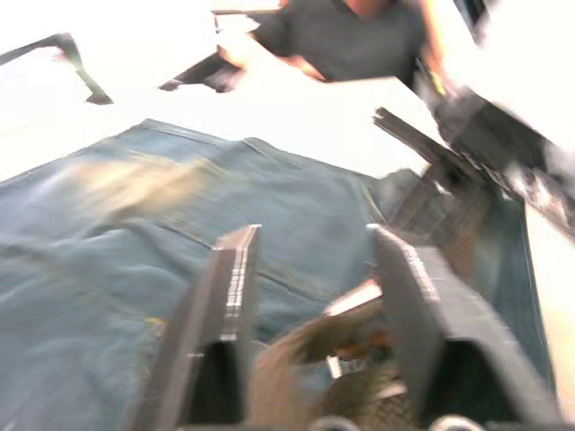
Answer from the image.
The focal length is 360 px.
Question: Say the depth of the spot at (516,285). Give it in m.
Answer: 0.235 meters

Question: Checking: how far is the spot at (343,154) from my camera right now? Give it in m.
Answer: 0.412 meters

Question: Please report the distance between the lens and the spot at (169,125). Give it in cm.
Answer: 48.3 centimeters

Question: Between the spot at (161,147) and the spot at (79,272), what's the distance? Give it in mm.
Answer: 221 millimeters

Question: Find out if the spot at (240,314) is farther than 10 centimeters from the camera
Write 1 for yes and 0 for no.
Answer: 0

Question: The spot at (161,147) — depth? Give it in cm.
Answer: 42.4 centimeters

